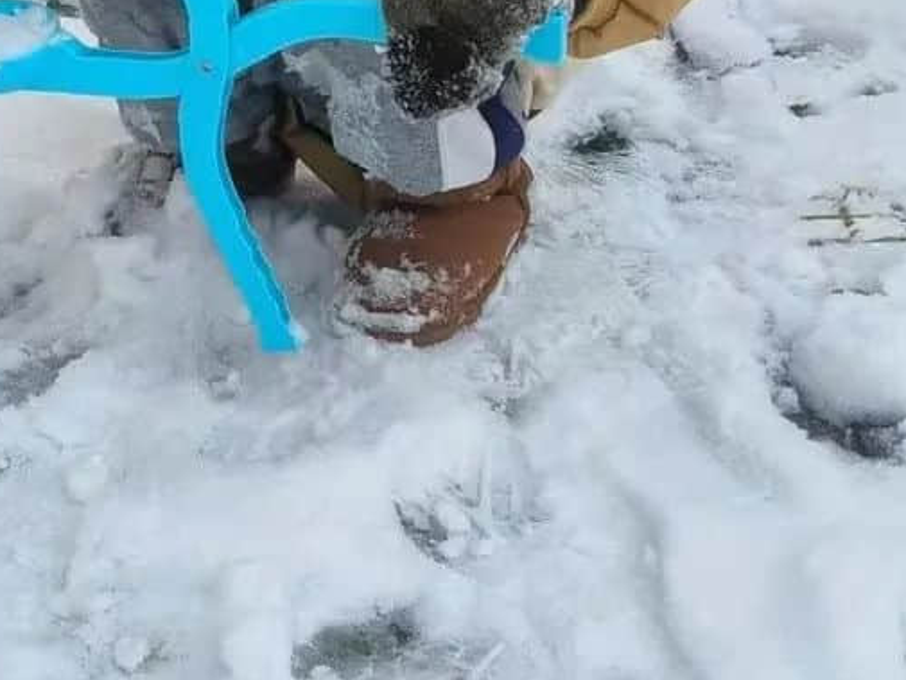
estimated width of the brown snow boot at (431, 255): 87 mm
range to the brown snow boot at (431, 255): 1033 mm
